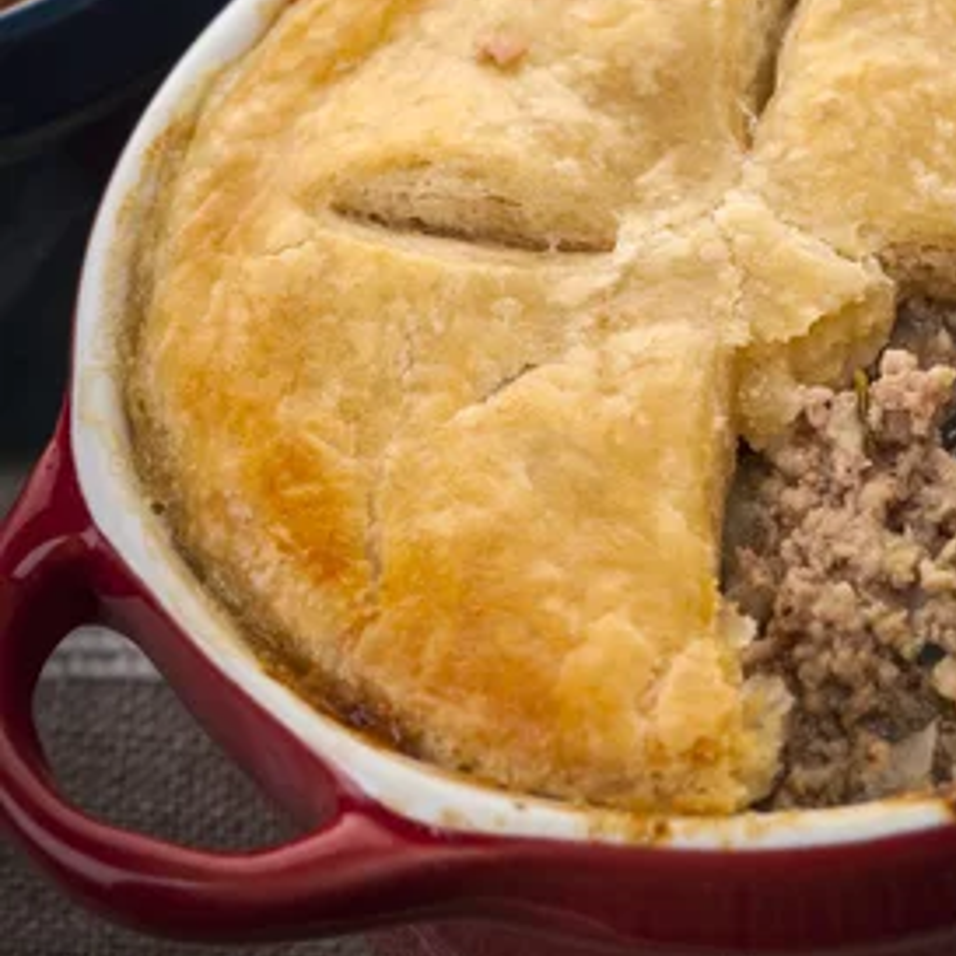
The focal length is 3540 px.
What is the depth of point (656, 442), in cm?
28.4
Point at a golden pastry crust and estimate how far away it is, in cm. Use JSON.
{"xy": [656, 253], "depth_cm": 29.6}
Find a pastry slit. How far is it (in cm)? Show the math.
Pixel: (467, 232)
Opposite edges: (334, 211), (611, 250)
Size in pixels = sqrt((611 - 334)^2 + (250 - 211)^2) = 280 px
Real size: about 2.4 cm
Depth = focal length * real size / size in pixels = 3540 * 2.4 / 280 = 30.3 cm
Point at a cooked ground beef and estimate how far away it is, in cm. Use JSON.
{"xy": [943, 579], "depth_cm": 27.9}
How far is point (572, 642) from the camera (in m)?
0.27
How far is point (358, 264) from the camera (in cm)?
29.8
